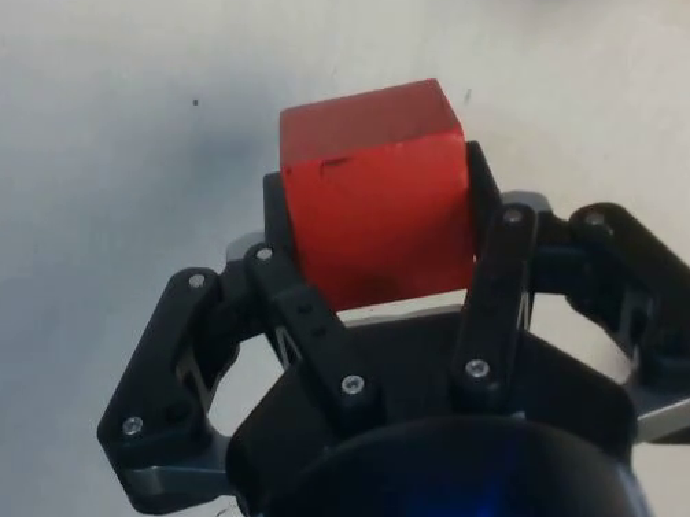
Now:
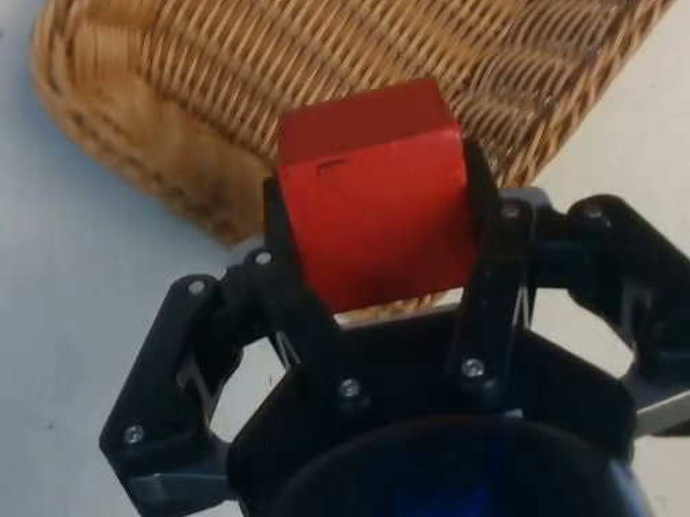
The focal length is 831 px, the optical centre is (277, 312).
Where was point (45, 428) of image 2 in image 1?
[193, 113]
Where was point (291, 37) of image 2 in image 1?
out of view
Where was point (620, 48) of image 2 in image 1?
out of view
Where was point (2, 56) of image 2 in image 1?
out of view
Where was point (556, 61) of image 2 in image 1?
out of view
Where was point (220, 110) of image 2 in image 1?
out of view
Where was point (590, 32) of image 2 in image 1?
out of view
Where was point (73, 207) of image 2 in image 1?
out of view
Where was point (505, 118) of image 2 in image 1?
out of view
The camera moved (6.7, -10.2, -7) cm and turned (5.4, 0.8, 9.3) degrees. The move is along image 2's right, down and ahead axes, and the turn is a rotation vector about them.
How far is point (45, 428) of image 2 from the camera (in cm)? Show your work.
Same point in image 1: (193, 113)
Lens distortion: small
Corrected for the turn = (193, 113) rotated by (-5.4, -0.8, -9.3) degrees = (159, 210)
Shift in y = 210 - 428 = -218 px
Pixels from centre = 210 - 312 = -102 px
Depth = (focal length * move down - pixels from centre * move ahead) / shift = (831 * (-10.2) - (-102) * (-7)) / (-218) = (-8476.2 - 714) / (-218) = -9190.2 / (-218) = 42.2 cm
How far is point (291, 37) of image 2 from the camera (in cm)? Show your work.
Same point in image 1: out of view, so can't triangulate
Depth ~ 35.7 cm
